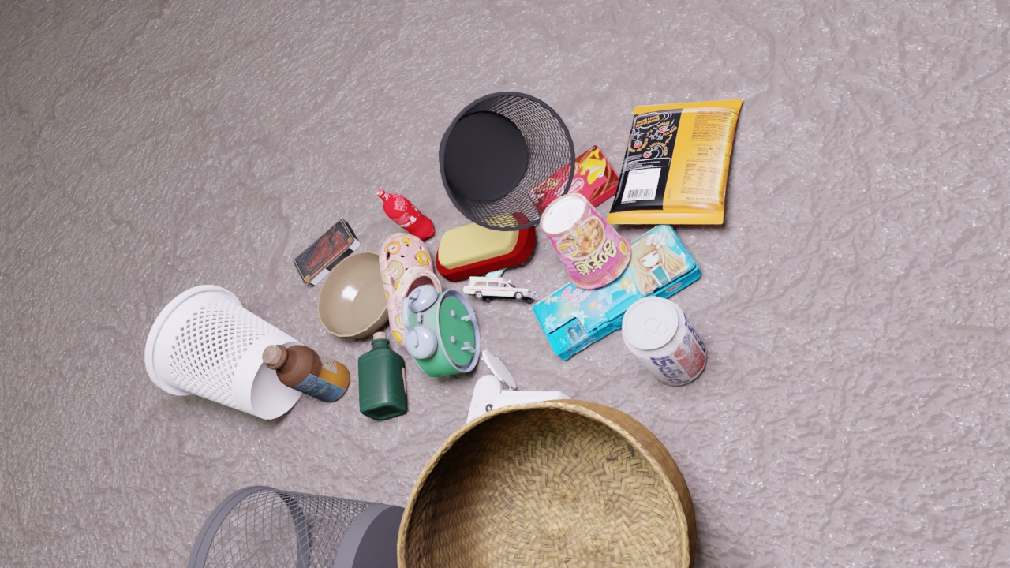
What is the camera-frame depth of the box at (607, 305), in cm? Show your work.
Edge pixels: (545, 334), (686, 247)
Physical size parallel to the image plane ~ 23.1 cm
Size in pixels = sqrt((686 - 545)**2 + (334 - 247)**2) = 166 px
Focal length ~ 720 px
Depth = focal length * physical size / size in pixels = 720 * 23.1 / 166 = 100.2 cm
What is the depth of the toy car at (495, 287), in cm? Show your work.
Edge pixels: (462, 290), (535, 293)
Physical size parallel to the image plane ~ 11.0 cm
Size in pixels = sqrt((535 - 462)**2 + (293 - 290)**2) = 73 px
Depth = focal length * physical size / size in pixels = 720 * 11.0 / 73 = 108.5 cm
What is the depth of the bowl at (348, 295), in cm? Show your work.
Edge pixels: (354, 252), (354, 339)
Physical size parallel to the image plane ~ 14.4 cm
Size in pixels = 339 - 252 = 87 px
Depth = focal length * physical size / size in pixels = 720 * 14.4 / 87 = 119.2 cm
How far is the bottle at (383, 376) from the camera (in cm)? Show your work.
Edge pixels: (380, 331), (384, 420)
Physical size parallel to the image plane ~ 13.7 cm
Size in pixels = sqrt((384 - 380)**2 + (420 - 331)**2) = 89 px
Depth = focal length * physical size / size in pixels = 720 * 13.7 / 89 = 110.8 cm
